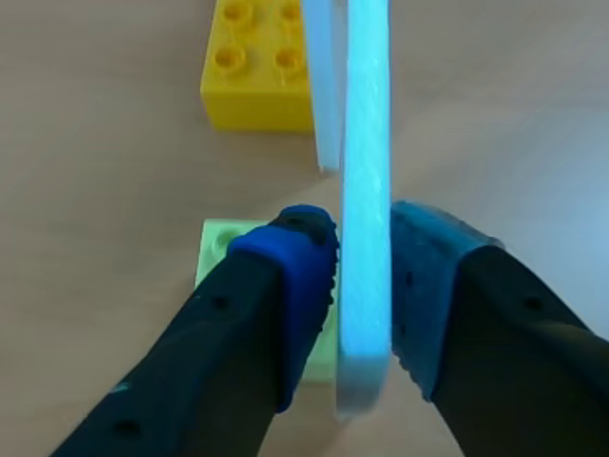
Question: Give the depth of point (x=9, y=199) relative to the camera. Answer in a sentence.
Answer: Point (x=9, y=199) sits about 17.6 centimetres away.

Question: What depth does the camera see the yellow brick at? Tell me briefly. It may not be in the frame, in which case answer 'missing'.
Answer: Approximately 16.7 centimetres.

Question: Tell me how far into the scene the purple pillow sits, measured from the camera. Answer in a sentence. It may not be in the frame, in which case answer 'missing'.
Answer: missing

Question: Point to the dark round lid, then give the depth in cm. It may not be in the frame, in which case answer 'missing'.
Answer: missing

